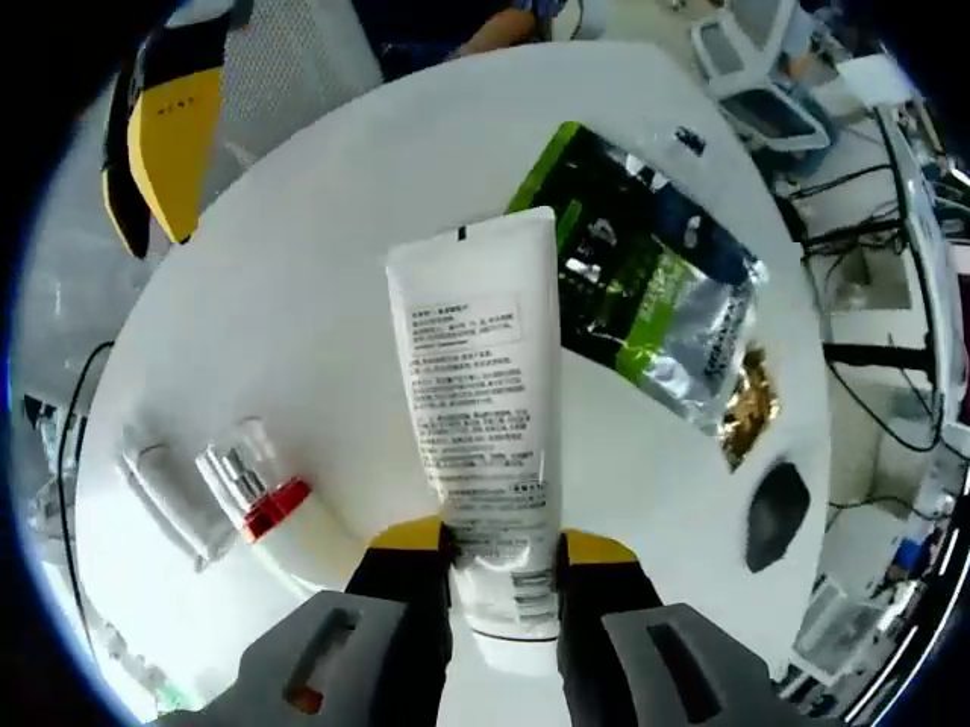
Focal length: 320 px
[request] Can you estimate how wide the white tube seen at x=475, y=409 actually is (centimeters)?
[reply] 4.3 cm.
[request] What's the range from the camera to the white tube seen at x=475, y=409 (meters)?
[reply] 0.089 m.
